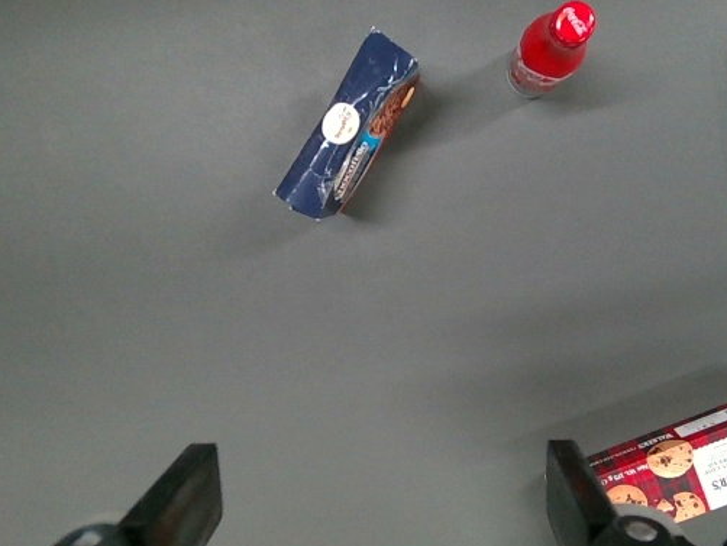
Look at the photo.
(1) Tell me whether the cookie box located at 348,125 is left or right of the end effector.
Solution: Going by the photo, left.
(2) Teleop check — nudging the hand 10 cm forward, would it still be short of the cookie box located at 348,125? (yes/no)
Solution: yes
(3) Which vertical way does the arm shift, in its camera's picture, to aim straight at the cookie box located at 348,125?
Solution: That's a move up.
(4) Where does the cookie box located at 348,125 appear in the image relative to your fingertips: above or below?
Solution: In the image, the cookie box located at 348,125 is above the fingertips.
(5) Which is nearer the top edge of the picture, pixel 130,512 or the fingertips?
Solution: The fingertips are nearer the top of the picture than pixel 130,512.
